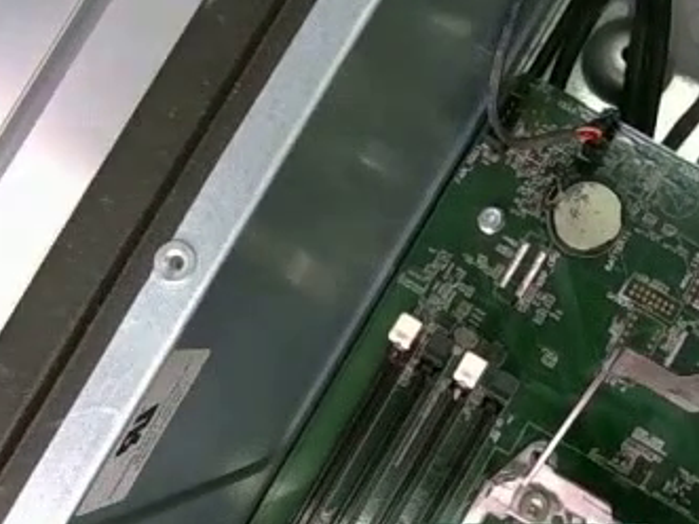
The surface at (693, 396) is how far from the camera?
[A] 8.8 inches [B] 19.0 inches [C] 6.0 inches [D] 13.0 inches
[A] 8.8 inches
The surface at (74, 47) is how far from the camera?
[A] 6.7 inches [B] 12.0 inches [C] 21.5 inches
[B] 12.0 inches
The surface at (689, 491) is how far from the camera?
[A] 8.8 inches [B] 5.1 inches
[A] 8.8 inches
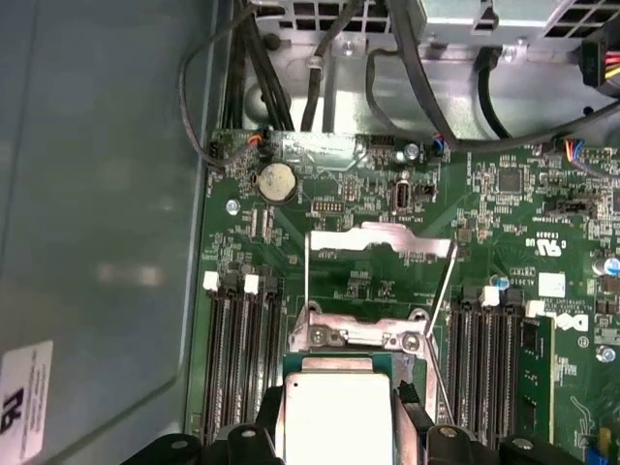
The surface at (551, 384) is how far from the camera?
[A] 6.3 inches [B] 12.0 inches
[A] 6.3 inches
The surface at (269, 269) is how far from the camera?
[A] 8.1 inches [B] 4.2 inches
[A] 8.1 inches
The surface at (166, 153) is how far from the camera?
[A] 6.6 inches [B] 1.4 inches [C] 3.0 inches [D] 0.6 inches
[A] 6.6 inches
